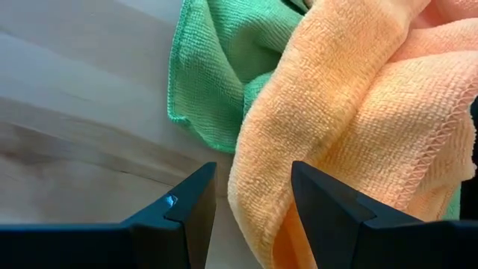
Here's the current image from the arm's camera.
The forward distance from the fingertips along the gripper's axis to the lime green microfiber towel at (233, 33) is 6.4 centimetres.
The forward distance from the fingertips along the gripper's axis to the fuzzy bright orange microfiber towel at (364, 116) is 1.0 centimetres.
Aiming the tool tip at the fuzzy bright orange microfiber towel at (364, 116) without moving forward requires 4.7 centimetres to the right and 2.4 centimetres up.
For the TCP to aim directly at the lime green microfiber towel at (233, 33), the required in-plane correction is 1.3 centimetres to the left and 6.0 centimetres up.
